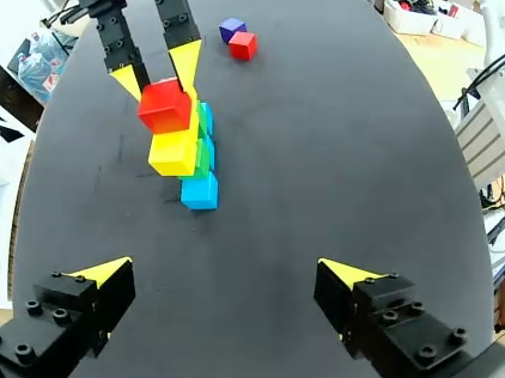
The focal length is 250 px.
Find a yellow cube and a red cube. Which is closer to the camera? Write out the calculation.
Yellow cube: pixel (172, 150), depth ≈ 19.7 cm
Red cube: pixel (165, 104), depth ≈ 17.2 cm
Compare the depths: 17.2 < 19.7
Closer: red cube
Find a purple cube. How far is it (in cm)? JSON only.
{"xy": [231, 24], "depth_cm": 34.6}
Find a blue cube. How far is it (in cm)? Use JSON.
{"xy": [200, 191], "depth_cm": 24.0}
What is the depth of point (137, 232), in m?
0.27
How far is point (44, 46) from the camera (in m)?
1.48
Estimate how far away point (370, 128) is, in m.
0.26
